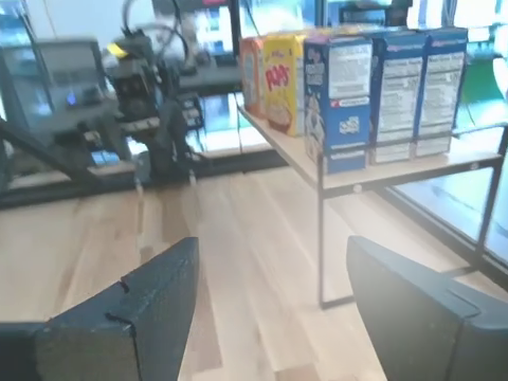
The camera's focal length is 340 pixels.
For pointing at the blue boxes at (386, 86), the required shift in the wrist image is up.
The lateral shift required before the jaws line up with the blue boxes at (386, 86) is 12 centimetres to the right.
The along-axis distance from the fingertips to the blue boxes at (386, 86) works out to 24 centimetres.
